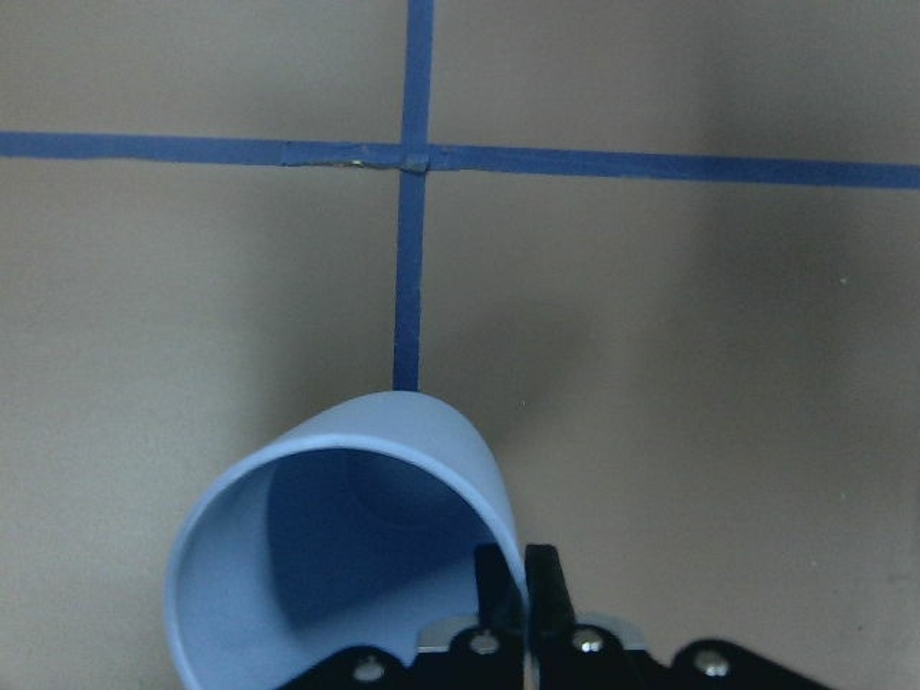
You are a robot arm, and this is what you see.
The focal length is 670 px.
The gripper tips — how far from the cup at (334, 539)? about 83 mm
